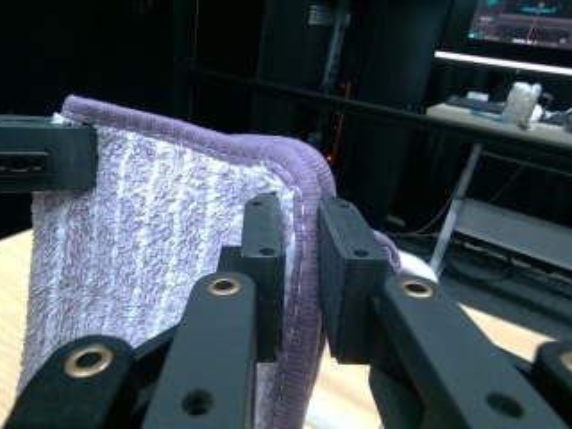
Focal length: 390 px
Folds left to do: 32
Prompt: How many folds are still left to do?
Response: 32 folds

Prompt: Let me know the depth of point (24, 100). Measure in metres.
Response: 1.1

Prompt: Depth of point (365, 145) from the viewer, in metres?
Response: 1.9

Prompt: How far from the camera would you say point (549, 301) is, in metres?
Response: 1.7

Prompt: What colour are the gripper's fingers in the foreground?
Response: Black

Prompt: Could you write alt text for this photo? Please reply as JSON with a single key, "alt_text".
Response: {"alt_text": "A robot gripper pinches the edge of a striped cloth above a wooden surface, with a desk and screen in the background."}

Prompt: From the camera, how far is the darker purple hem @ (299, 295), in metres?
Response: 0.1

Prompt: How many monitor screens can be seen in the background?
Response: There is one screen, partly visible at the top right.

